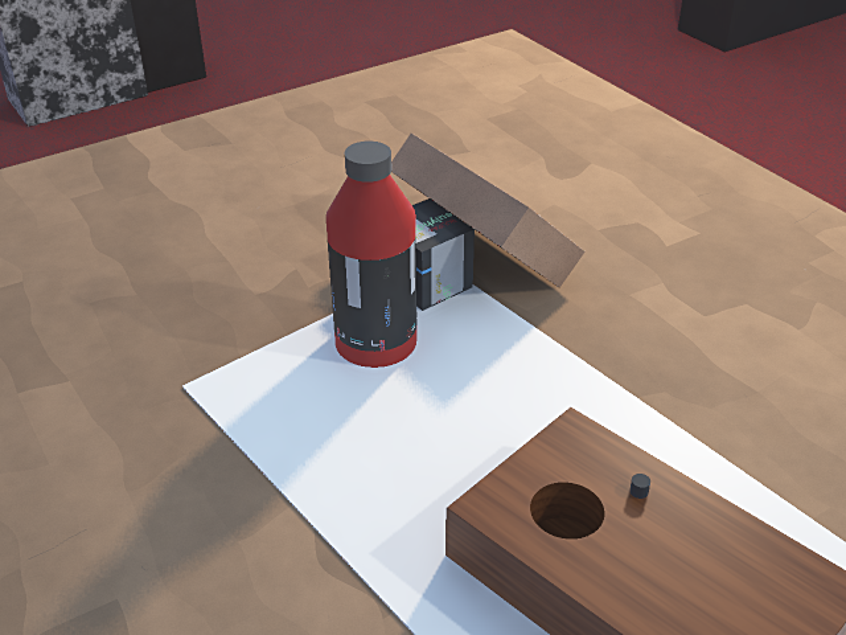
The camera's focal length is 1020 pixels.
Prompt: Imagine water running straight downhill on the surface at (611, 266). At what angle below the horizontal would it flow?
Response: 0°

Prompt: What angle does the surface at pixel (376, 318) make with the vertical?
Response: 0°

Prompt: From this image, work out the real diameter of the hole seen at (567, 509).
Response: 41 millimetres

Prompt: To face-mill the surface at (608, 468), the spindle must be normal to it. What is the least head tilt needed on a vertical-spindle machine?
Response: 0°

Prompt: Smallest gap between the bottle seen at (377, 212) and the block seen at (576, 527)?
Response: 141 millimetres

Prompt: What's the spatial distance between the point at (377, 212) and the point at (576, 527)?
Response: 232 millimetres

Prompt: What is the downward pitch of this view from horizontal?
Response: 38°

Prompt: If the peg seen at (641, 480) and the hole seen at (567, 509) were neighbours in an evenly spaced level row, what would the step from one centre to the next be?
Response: 44 millimetres

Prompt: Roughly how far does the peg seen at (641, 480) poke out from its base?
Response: 9 millimetres

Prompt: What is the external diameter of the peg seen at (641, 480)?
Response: 11 millimetres

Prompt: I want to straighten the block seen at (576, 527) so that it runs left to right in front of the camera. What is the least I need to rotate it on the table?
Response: 44°

